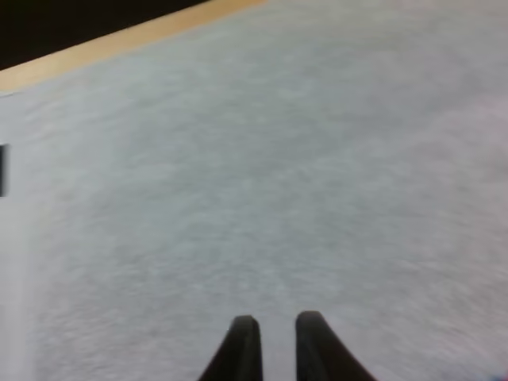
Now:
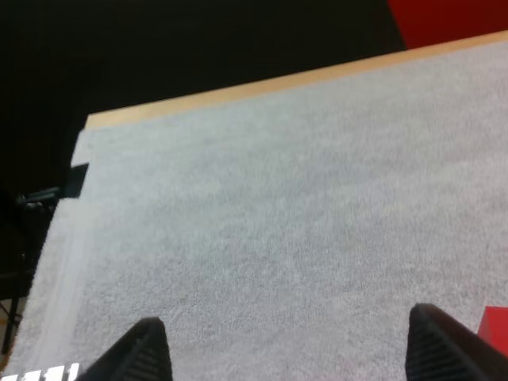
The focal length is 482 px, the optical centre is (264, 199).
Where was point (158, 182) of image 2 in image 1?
[94, 166]
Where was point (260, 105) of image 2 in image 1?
[200, 41]
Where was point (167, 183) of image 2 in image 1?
[106, 168]
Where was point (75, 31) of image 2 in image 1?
out of view
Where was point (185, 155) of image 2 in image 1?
[120, 124]
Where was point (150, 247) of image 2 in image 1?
[102, 262]
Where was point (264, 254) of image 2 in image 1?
[239, 260]
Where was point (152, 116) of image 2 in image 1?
[67, 67]
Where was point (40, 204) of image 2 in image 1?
out of view
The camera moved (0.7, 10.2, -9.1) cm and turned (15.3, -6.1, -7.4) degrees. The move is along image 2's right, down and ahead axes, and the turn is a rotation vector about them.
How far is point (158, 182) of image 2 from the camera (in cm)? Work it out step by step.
In image 1: (94, 166)
Lens distortion: small
With the camera's turn undone = (94, 166) rotated by (-15.3, 6.1, 7.4) degrees = (146, 277)
Disparity in y = 277 - 182 = 95 px
Pixels from centre = 277 - 199 = 78 px
Depth = (focal length × move down - pixels from centre × move ahead) / disparity = (482 × 10.2 - 78 × (-9.1)) / 95 = (4916.4 - (-709.8)) / 95 = 5626.2 / 95 = 59.2 cm
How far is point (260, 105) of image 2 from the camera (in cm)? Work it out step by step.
In image 1: (200, 41)
Lens distortion: small
With the camera's turn undone = (200, 41) rotated by (-15.3, 6.1, 7.4) degrees = (265, 172)
Disparity in y = 172 - 105 = 67 px
Pixels from centre = 172 - 199 = -27 px
Depth = (focal length × move down - pixels from centre × move ahead) / disparity = (482 × 10.2 - (-27) × (-9.1)) / 67 = (4916.4 - 245.7) / 67 = 4670.7 / 67 = 69.7 cm
